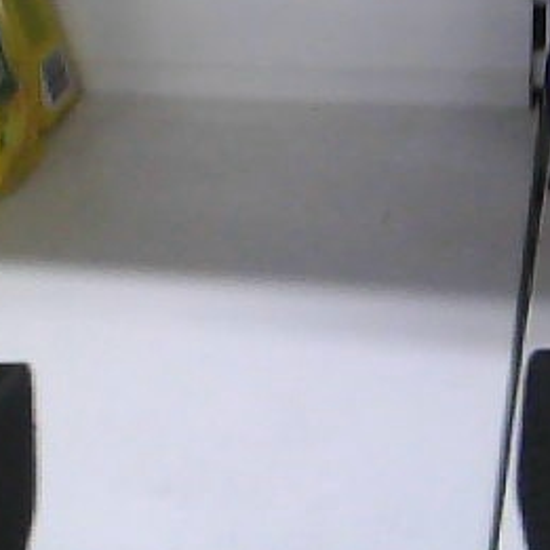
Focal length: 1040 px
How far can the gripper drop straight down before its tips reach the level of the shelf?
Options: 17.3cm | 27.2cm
17.3cm
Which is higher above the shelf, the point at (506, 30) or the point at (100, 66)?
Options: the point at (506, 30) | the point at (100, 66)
the point at (506, 30)
